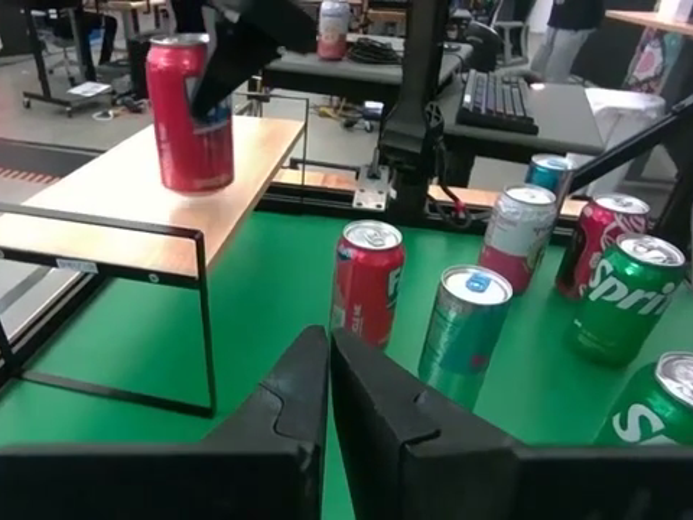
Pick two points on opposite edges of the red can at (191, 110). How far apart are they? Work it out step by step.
True size: about 11.9 cm
Edges: (180, 36), (203, 191)
Size in the image = sqrt((203 - 180)^2 + (191 - 36)^2) = 157 px
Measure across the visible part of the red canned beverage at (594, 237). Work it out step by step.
True size: about 12.3 cm
Edges: (556, 277), (635, 197)
Size in the image = sqrt((635 - 556)^2 + (277 - 197)^2) = 112 px
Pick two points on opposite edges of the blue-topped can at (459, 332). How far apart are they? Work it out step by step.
True size: about 5.0 cm
Edges: (429, 323), (495, 343)
Size in the image = sqrt((495 - 429)^2 + (343 - 323)^2) = 69 px
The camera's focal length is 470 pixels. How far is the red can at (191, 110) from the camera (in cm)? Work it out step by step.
Depth = focal length * true size / size in the image = 470 * 11.9 / 157 = 35.6 cm
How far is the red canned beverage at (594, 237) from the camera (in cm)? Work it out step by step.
Depth = focal length * true size / size in the image = 470 * 12.3 / 112 = 51.6 cm
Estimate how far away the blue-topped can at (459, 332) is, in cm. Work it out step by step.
Depth = focal length * true size / size in the image = 470 * 5.0 / 69 = 34.1 cm
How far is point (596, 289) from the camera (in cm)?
45.0
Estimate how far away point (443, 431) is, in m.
0.060
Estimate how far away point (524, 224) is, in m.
0.519
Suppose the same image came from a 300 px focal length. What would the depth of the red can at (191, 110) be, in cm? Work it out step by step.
Depth = focal length * true size / size in the image = 300 * 11.9 / 157 = 22.7 cm
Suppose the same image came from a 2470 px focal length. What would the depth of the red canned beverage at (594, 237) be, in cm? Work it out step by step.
Depth = focal length * true size / size in the image = 2470 * 12.3 / 112 = 271.3 cm
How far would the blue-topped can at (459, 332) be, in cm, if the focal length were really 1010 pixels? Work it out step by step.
Depth = focal length * true size / size in the image = 1010 * 5.0 / 69 = 73.2 cm
